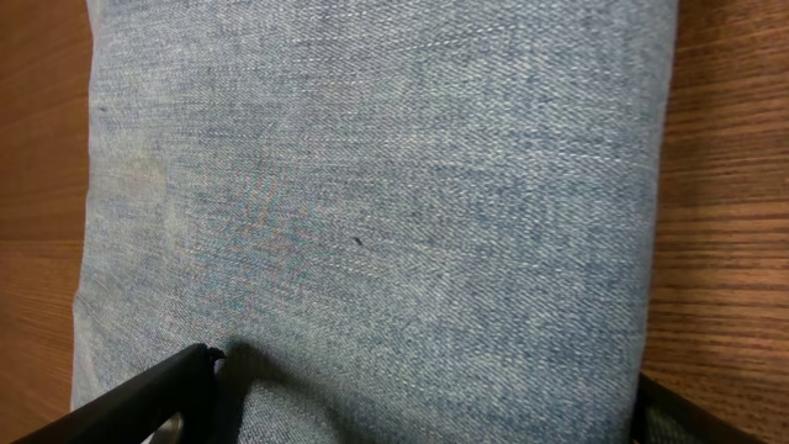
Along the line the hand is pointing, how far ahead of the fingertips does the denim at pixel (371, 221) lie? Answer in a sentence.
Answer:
The along-axis distance from the fingertips to the denim at pixel (371, 221) works out to 1.0 centimetres.
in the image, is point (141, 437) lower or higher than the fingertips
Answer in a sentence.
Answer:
In the image, point (141, 437) appears lower than the fingertips.
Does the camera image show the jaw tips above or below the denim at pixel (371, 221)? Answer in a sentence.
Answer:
In the camera image, the jaw tips are below the denim at pixel (371, 221).
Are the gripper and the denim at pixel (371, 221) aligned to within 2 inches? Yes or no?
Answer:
Yes.
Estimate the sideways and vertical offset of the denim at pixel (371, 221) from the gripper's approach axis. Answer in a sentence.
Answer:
To center the denim at pixel (371, 221) on the tool axis, the gripper moves 0.5 centimetres left and 3.3 centimetres up.
